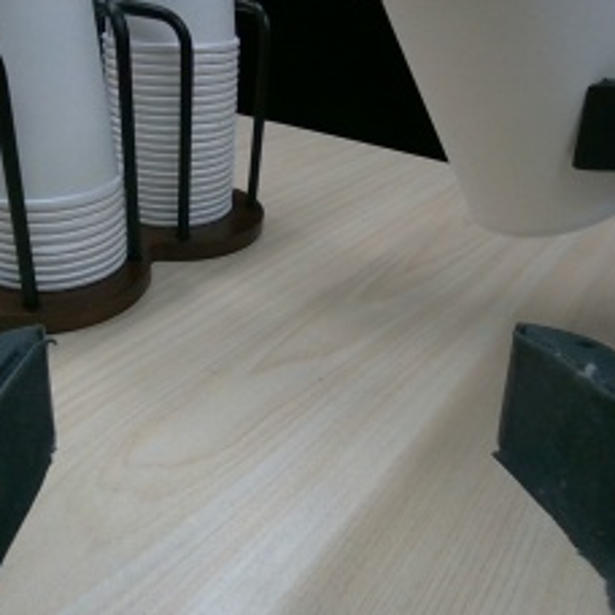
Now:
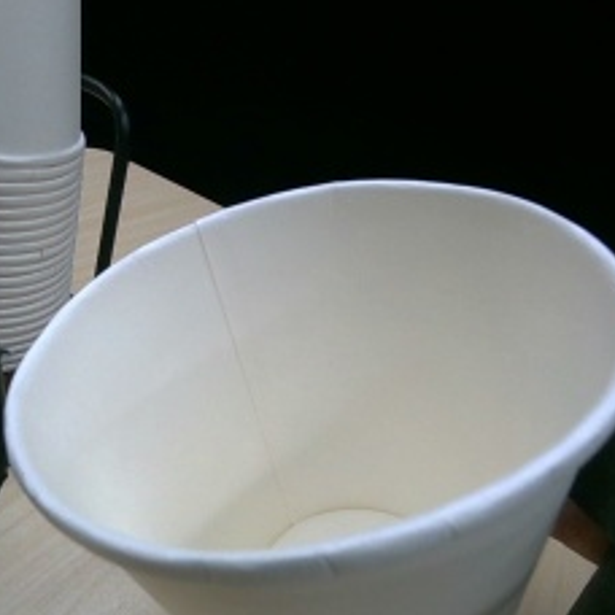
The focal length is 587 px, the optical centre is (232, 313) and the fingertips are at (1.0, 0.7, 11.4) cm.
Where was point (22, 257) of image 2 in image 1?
[208, 126]
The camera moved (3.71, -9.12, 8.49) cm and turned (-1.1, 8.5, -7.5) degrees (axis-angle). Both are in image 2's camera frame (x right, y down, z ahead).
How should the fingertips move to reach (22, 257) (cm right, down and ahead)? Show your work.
In image 1: (208, 126)
Lens distortion: small
Corrected for the turn = (208, 126) rotated by (1.1, -8.5, 7.5) degrees = (146, 103)
Parallax in y = 103 - 257 = -154 px
Pixels from centre = 103 - 313 = -210 px
Depth = (focal length × move down - pixels from centre × move ahead) / parallax = (587 × (-9.12) - (-210) × 8.49) / (-154) = (-5353.44 - (-1782.9)) / (-154) = -3570.54 / (-154) = 23.2 cm
Right of the camera = (x - centre x) × depth / focal length = (22 - 232) × 23.2 / 587 = -8.3 cm
Down from the camera = (y - centre y) × depth / focal length = (257 - 313) × 23.2 / 587 = -2.2 cm
Offset = (right, down, depth) - fingertips = (-8.3, -2.2, 23.2) - (1.0, 0.7, 11.4) = (-9.3, -2.9, 11.8) cm
Would closing now pinch that exact spot? no
